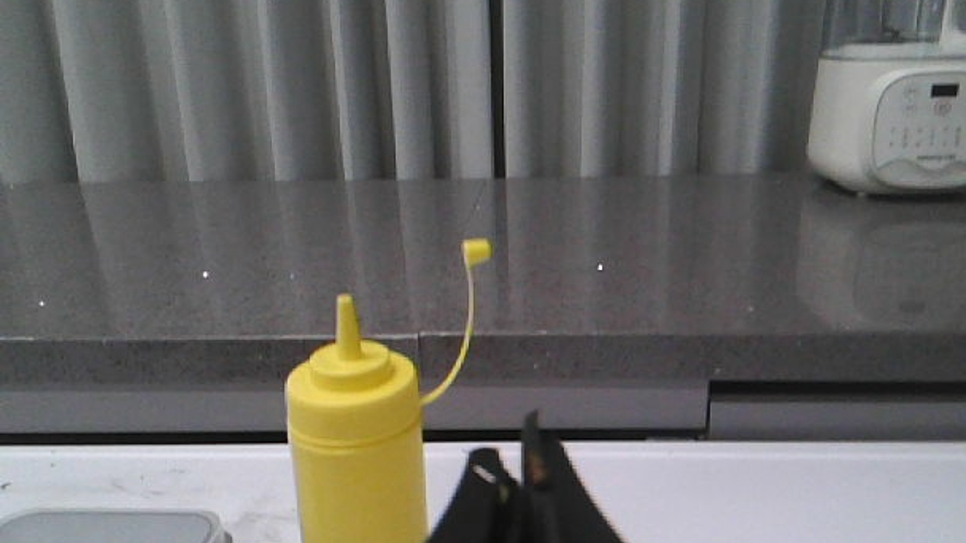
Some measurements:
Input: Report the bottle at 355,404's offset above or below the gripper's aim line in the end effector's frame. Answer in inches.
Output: down: 3.9in
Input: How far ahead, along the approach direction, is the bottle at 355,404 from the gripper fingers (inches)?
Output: 8.2in
